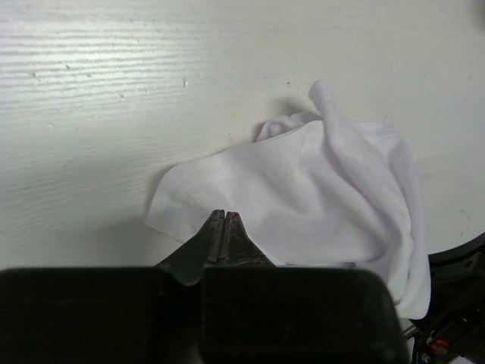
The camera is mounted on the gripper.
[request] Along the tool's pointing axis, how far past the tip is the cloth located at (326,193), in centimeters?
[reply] 3.8 cm
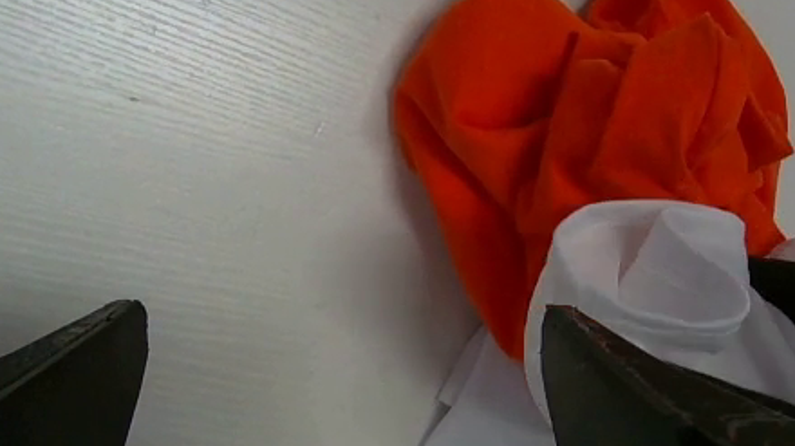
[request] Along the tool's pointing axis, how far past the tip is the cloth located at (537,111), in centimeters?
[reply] 16.4 cm
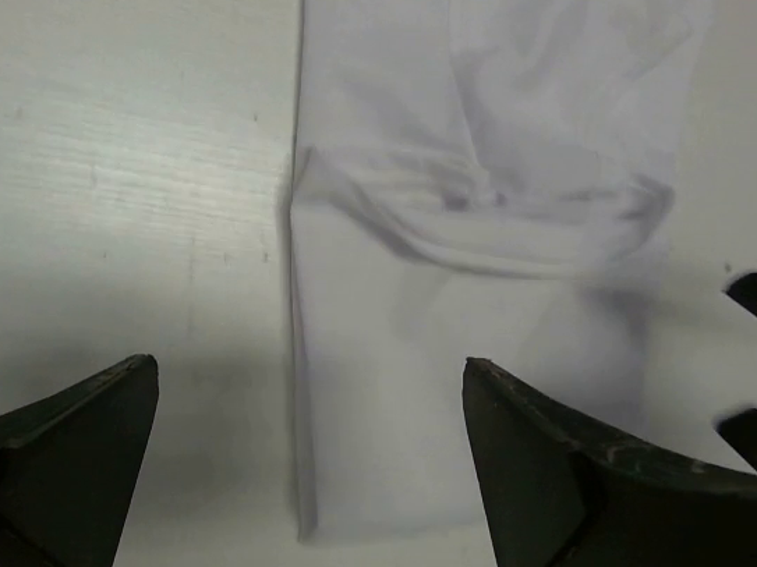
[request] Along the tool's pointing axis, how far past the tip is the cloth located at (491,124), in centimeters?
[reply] 16.6 cm
